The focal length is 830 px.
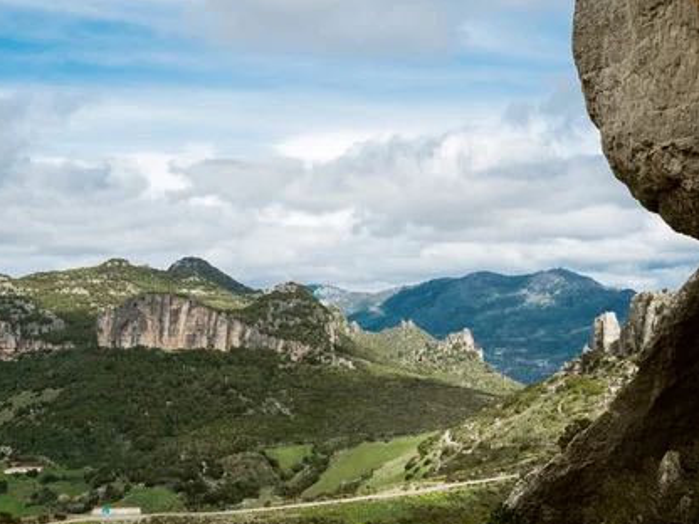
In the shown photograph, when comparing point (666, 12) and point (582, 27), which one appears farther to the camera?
point (582, 27)

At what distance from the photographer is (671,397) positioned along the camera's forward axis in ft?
88.2

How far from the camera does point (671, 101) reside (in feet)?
67.0

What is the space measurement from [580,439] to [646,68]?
13.4 metres

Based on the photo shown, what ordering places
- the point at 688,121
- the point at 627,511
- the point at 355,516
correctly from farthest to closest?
1. the point at 355,516
2. the point at 627,511
3. the point at 688,121

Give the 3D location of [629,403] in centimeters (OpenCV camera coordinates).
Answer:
(934, 473, 2762)

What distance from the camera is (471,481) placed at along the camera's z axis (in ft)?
245

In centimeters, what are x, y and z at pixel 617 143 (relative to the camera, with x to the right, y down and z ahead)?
(751, -332, 2300)

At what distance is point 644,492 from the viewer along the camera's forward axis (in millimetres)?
23974

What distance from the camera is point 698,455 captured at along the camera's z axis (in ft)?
78.2

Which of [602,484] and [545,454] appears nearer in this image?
[602,484]

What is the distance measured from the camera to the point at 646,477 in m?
25.6

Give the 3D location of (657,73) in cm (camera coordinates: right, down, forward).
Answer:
(787, -483, 2089)

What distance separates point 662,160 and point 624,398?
9.89m

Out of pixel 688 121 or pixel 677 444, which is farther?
pixel 677 444

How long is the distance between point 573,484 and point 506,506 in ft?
9.79

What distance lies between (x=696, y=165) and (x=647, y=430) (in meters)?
11.0

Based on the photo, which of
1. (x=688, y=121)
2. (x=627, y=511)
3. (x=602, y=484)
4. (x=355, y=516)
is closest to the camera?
(x=688, y=121)

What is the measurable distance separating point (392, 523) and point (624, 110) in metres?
48.2

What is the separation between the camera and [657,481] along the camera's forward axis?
81.8 feet

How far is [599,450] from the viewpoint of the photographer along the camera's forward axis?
2836cm

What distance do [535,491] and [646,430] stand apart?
4.78 meters

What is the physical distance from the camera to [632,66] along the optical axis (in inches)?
863
